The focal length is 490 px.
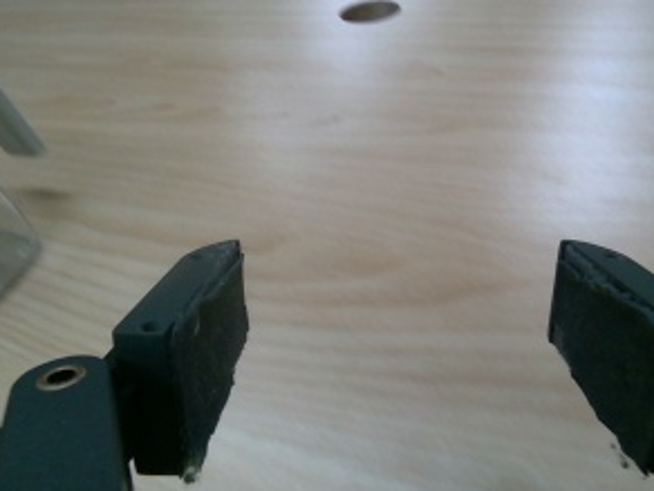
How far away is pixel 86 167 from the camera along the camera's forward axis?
11.32 inches

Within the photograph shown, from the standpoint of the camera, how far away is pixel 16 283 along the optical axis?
0.735 feet

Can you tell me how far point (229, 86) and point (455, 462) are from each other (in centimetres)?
27.9

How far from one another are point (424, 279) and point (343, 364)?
47 mm

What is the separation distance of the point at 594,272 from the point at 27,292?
0.732 feet

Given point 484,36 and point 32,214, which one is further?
point 484,36

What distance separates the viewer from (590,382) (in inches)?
3.33

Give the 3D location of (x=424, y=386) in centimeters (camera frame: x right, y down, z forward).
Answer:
(3.2, 4.5, 15.4)

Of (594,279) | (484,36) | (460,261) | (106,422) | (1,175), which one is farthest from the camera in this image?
(484,36)

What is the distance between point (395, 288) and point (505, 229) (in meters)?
0.054

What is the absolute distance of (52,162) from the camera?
0.298 meters

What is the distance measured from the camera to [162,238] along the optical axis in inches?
9.05

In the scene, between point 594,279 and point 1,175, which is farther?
point 1,175

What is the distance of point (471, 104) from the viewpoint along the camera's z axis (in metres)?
0.269

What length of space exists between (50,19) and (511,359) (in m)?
0.561

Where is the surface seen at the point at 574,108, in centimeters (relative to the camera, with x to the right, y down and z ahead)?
(13.2, -7.3, 24.9)

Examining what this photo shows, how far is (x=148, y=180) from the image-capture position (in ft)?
0.875

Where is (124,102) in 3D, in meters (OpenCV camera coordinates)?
(-0.137, -0.098, 0.341)

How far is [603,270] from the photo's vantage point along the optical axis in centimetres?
8.2

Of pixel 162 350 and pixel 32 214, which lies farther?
pixel 32 214

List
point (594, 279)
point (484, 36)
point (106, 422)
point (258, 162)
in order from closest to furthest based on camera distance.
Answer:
point (106, 422)
point (594, 279)
point (258, 162)
point (484, 36)

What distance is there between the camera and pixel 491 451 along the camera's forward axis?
13.6 cm

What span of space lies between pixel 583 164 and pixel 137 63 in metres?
0.332
